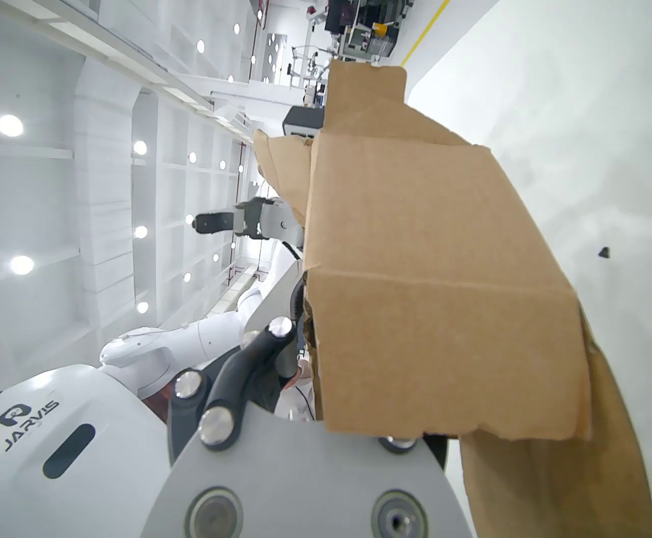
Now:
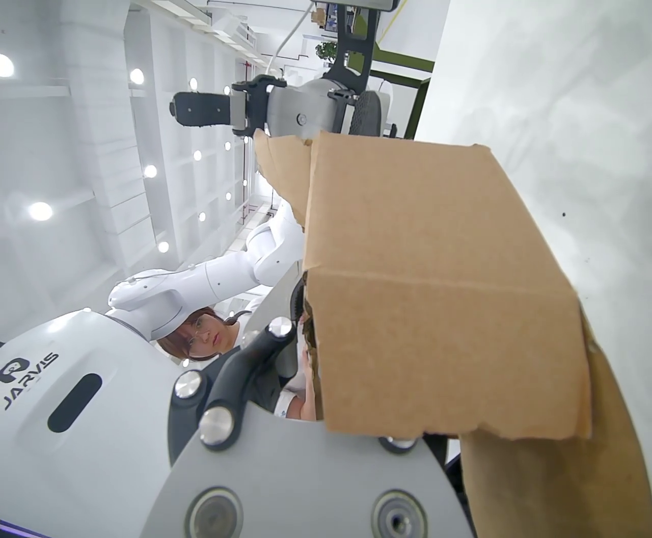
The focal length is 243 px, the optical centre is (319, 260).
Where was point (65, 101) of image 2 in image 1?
[67, 163]
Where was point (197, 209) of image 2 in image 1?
[183, 270]
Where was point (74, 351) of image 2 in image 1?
[72, 400]
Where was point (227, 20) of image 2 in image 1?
[228, 108]
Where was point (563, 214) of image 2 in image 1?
hidden
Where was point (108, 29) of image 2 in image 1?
[119, 106]
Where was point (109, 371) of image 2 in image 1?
[102, 423]
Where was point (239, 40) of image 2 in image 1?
[237, 125]
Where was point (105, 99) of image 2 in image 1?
[107, 165]
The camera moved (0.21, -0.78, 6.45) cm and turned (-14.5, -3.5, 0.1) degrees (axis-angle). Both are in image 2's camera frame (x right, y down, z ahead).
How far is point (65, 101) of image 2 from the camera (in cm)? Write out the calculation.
Same point in image 1: (67, 163)
Lens distortion: too large to triangulate
Estimated depth ≈ 291.7 cm
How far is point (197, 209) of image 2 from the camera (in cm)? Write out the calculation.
Same point in image 1: (183, 270)
Lens distortion: small
With the camera's turn undone = (183, 270) rotated by (14.5, 3.5, -0.1) degrees = (199, 209)
Parallax in x = 199 - 197 = 2 px, too small to triangulate
Estimated depth ≈ 548.8 cm
